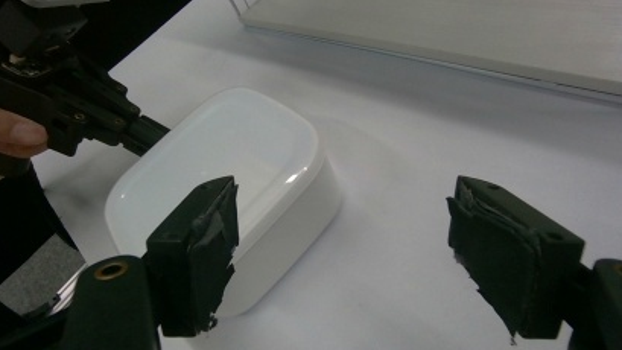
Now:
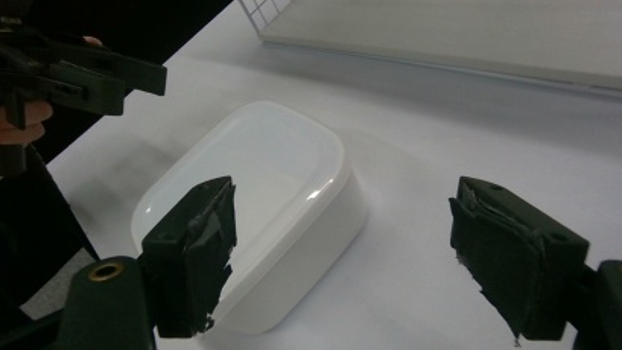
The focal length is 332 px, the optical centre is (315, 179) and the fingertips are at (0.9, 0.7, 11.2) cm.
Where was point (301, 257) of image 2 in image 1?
[276, 243]
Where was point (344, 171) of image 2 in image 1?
[318, 159]
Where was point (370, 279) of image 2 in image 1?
[344, 264]
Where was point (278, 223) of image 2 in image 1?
[252, 210]
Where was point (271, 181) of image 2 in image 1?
[246, 169]
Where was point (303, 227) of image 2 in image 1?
[277, 214]
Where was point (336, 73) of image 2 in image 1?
[317, 61]
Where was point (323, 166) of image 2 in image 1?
[297, 154]
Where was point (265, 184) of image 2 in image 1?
[240, 172]
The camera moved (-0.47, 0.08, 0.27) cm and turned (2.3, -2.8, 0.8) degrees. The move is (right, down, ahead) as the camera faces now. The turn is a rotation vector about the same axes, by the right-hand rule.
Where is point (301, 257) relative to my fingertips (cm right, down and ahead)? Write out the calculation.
Same point in image 1: (276, 243)
Lens distortion: small
Corrected for the turn = (276, 243) rotated by (-2.3, 2.8, -0.8) degrees = (293, 257)
Shift in x = 293 - 301 = -8 px, too small to triangulate
Depth by eye ~ 19.4 cm
Right of the camera = (x - centre x) * depth / focal length = (301 - 315) * 19.4 / 332 = -0.8 cm
Down from the camera = (y - centre y) * depth / focal length = (257 - 179) * 19.4 / 332 = 4.6 cm
From the fingertips = (right, down, depth) - fingertips = (-0.8, 4.6, 19.4) - (0.9, 0.7, 11.2) = (-1.7, 3.9, 8.2) cm
Between the fingers? no
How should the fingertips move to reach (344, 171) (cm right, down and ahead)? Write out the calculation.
Same point in image 1: (318, 159)
Lens distortion: small
Corrected for the turn = (318, 159) rotated by (-2.3, 2.8, -0.8) degrees = (334, 172)
Shift in x = 334 - 344 = -10 px
Pixels from centre = 334 - 315 = 19 px
Depth = (focal length * move right - pixels from centre * move ahead) / shift = (332 * (-0.47) - 19 * 0.27) / (-10) = (-156.04 - 5.13) / (-10) = -161.17 / (-10) = 16.1 cm
Right of the camera = (x - centre x) * depth / focal length = (344 - 315) * 16.1 / 332 = 1.4 cm
Down from the camera = (y - centre y) * depth / focal length = (171 - 179) * 16.1 / 332 = -0.4 cm
From the fingertips = (right, down, depth) - fingertips = (1.4, -0.4, 16.1) - (0.9, 0.7, 11.2) = (0.5, -1.1, 4.9) cm
Between the fingers? no
